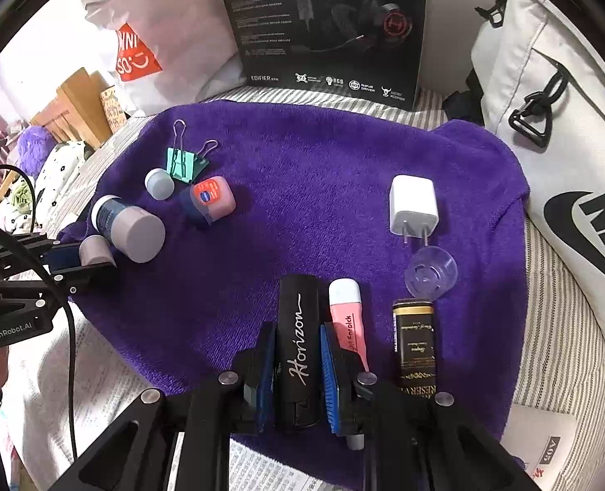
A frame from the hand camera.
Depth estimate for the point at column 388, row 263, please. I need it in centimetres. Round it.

14 cm

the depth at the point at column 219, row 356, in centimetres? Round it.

13 cm

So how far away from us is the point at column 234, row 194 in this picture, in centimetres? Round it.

19 cm

